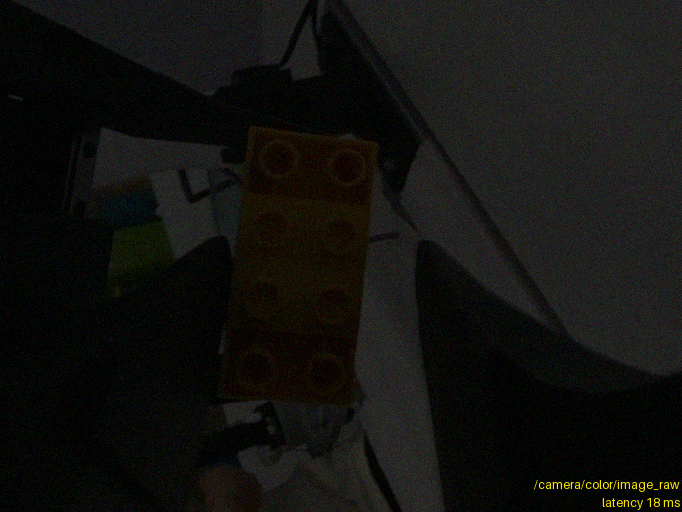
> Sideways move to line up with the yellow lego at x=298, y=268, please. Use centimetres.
Should be 0.5 centimeters to the left.
